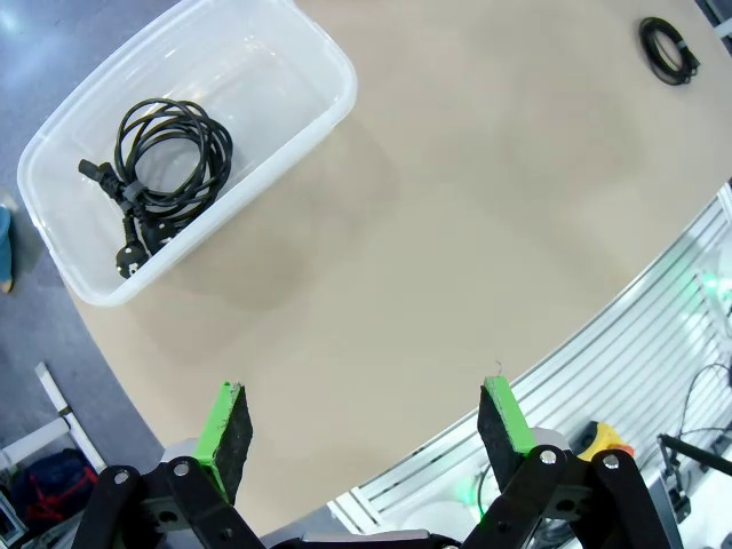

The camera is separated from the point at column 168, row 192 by 39.1 centimetres.
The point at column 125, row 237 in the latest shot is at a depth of 42.0 centimetres.
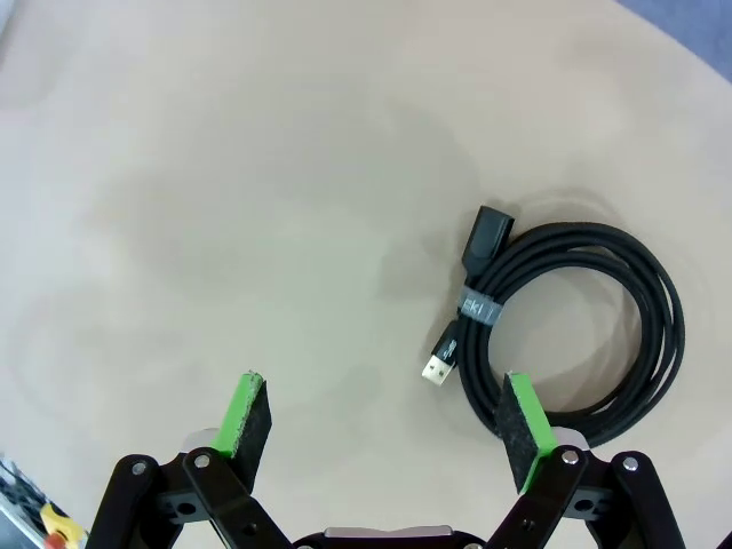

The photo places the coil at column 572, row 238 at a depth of 18.2 centimetres.
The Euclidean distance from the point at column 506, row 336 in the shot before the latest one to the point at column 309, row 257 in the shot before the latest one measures 24.7 centimetres.
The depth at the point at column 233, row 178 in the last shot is 22.5 centimetres.
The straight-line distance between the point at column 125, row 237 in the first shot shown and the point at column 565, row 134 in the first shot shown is 55.6 centimetres.
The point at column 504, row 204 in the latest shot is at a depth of 20.2 centimetres.
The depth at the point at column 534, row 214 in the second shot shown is 20.0 centimetres.
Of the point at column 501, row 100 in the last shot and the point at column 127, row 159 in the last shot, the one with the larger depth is the point at column 127, row 159 in the last shot.
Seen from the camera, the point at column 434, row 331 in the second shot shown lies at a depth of 21.9 centimetres.
